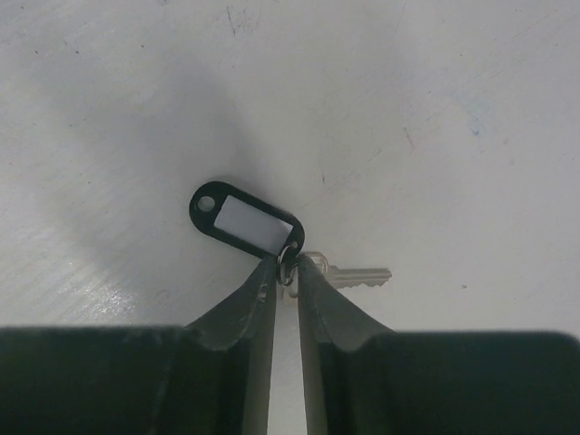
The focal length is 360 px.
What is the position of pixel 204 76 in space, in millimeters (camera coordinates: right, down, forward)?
(-31, -51, 131)

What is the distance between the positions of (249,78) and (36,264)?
0.102m

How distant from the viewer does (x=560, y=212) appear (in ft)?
0.648

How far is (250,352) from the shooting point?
2.37 inches

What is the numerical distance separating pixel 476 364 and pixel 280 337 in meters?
0.138

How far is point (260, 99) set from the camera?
139mm

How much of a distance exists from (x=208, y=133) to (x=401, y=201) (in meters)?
0.090

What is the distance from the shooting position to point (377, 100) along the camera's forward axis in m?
0.153

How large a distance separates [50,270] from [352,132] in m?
0.127

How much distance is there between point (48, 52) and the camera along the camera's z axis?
11.6 cm

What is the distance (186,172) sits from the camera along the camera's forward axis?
0.446 feet

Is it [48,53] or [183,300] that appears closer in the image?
[48,53]

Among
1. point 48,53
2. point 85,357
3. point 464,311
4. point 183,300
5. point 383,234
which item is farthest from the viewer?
point 464,311

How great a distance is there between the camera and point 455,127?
16.7cm

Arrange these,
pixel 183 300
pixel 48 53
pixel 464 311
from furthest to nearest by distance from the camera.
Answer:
pixel 464 311 → pixel 183 300 → pixel 48 53

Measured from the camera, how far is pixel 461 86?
0.537 ft

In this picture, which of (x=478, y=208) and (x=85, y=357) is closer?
(x=85, y=357)

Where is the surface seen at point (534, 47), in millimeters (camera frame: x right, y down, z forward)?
(116, -80, 171)

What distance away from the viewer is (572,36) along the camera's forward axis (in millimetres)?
176

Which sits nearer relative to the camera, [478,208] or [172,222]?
[172,222]

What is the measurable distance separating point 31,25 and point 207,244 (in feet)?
0.300

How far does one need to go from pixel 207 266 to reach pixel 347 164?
72 millimetres

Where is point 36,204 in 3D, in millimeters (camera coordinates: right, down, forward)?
(-87, -5, 123)
